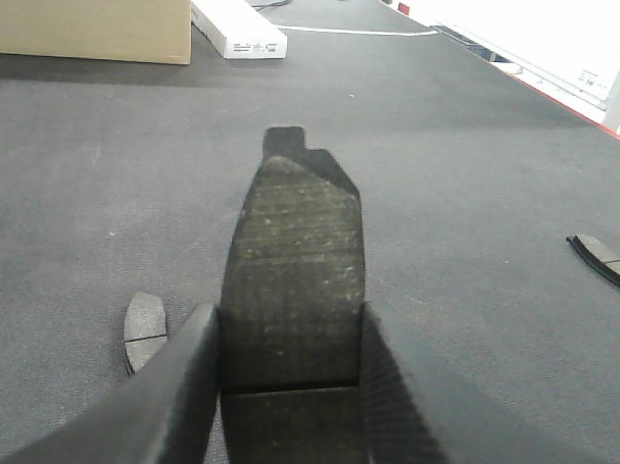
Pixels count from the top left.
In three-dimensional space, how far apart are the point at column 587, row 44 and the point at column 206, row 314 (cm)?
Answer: 118.3 cm
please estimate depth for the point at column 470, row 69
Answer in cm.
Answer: 120.4 cm
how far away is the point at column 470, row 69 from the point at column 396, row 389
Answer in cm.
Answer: 124.4 cm
